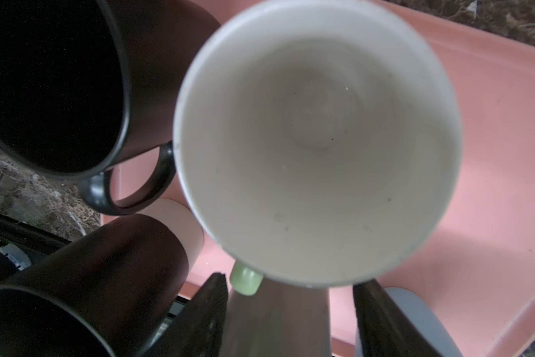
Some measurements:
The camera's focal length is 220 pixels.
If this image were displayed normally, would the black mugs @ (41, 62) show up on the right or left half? left
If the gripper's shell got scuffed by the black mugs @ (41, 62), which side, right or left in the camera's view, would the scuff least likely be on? right
